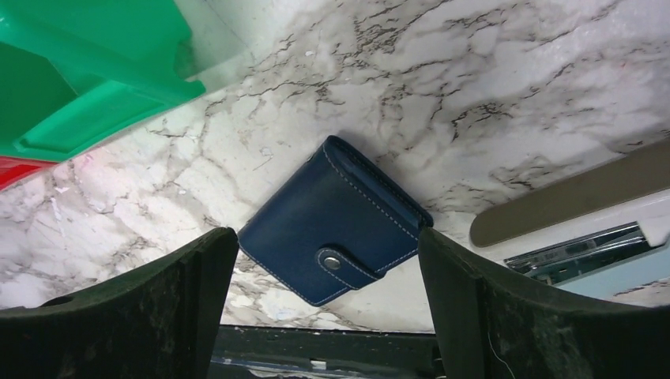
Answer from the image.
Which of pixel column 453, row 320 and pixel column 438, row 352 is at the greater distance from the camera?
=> pixel column 438, row 352
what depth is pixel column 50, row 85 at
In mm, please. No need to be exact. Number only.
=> 196
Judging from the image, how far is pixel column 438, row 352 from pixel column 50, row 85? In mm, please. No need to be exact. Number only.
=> 309
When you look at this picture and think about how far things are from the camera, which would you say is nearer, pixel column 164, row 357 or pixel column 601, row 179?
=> pixel column 164, row 357
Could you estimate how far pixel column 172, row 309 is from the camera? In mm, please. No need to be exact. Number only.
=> 94
